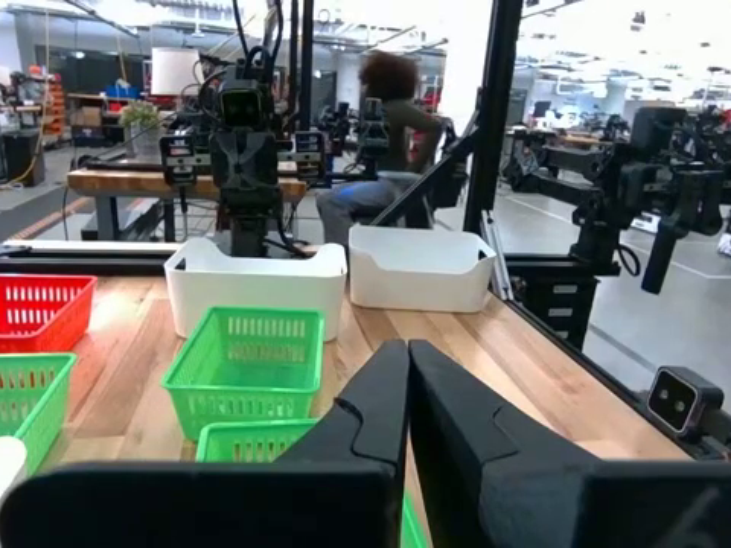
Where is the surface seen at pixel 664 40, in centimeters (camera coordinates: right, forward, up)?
(245.1, 399.8, 191.5)

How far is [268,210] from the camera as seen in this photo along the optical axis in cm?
72.1

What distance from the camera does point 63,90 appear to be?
4363 mm

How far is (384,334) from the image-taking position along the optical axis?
23.94 inches

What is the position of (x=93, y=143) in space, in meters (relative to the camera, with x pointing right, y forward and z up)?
(-2.481, 4.496, 1.188)

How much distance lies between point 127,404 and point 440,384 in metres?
0.433

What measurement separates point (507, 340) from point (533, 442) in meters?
0.573

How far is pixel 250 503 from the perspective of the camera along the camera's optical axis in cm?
3.4

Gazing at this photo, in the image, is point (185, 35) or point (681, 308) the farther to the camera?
point (185, 35)

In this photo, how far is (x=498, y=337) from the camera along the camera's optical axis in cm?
61.8

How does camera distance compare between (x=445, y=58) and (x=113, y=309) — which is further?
(x=445, y=58)

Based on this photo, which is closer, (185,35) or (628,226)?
(628,226)

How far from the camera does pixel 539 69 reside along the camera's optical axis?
14.270 feet

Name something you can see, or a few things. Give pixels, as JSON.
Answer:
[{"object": "seated person", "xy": [389, 130]}]

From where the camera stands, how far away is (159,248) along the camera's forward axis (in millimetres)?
815

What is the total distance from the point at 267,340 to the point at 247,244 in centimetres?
27.5

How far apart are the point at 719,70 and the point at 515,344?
4.562 m

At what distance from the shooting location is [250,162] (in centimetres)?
58.5
